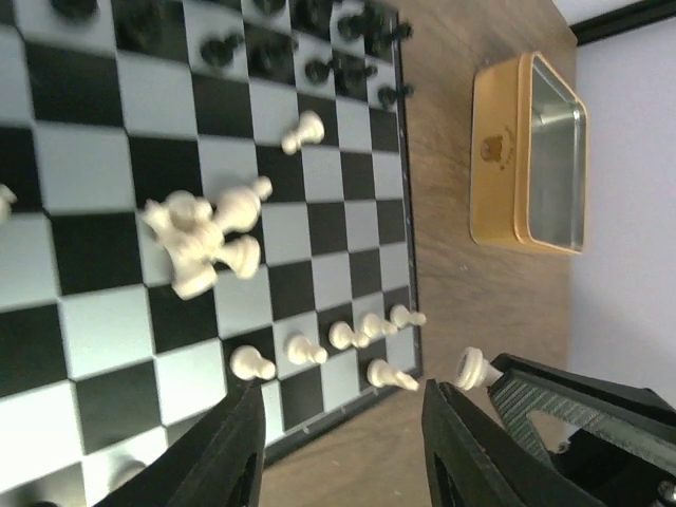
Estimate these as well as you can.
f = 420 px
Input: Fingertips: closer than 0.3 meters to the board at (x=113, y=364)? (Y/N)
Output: Y
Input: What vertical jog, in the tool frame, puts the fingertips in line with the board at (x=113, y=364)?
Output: down: 0.040 meters
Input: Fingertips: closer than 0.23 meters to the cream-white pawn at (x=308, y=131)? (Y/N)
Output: Y
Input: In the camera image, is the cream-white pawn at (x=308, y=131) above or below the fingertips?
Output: above
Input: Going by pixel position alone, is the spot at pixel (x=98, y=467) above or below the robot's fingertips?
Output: below
